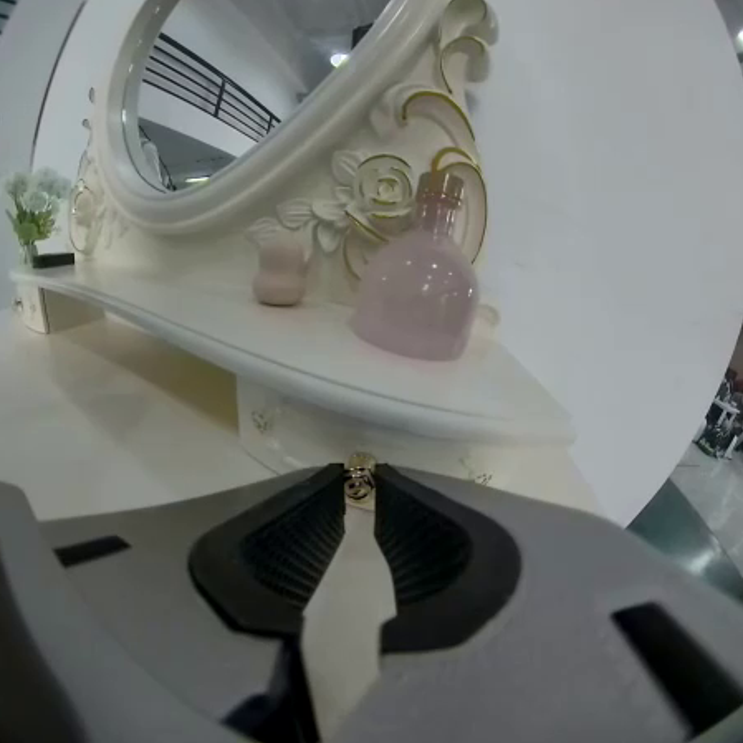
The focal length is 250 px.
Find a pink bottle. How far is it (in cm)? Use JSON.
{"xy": [417, 292], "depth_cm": 13.8}
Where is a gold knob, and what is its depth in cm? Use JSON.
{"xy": [358, 484], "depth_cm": 10.3}
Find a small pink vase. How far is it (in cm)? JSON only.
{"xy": [280, 272], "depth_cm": 18.3}
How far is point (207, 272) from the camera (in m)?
0.252
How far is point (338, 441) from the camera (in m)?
0.130
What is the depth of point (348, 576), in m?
0.102
